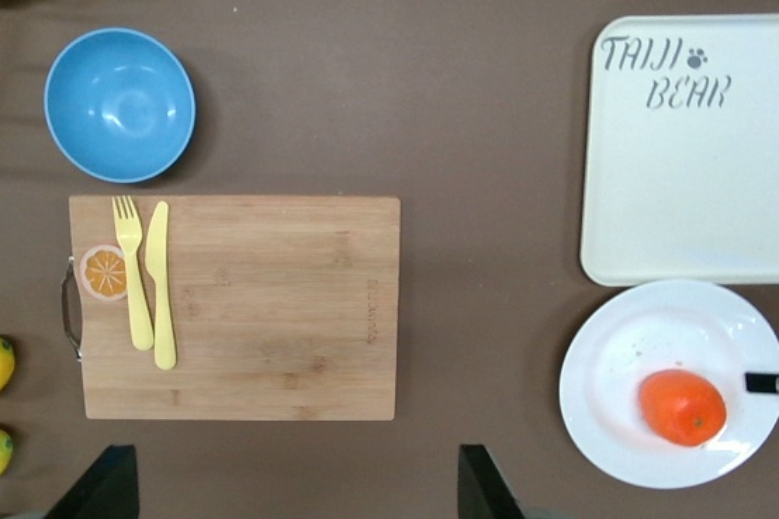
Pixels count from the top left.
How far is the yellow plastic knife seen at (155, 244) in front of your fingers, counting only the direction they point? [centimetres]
Roughly 38.3 cm
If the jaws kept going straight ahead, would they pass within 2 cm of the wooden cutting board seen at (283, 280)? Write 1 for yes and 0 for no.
0
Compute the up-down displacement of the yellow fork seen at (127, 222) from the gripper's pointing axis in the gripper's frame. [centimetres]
5.7 cm up
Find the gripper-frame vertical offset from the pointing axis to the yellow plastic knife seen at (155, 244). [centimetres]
3.6 cm up
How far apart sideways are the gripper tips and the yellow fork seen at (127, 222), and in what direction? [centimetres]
19.4 cm to the left
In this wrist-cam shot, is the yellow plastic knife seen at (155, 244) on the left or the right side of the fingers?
Left
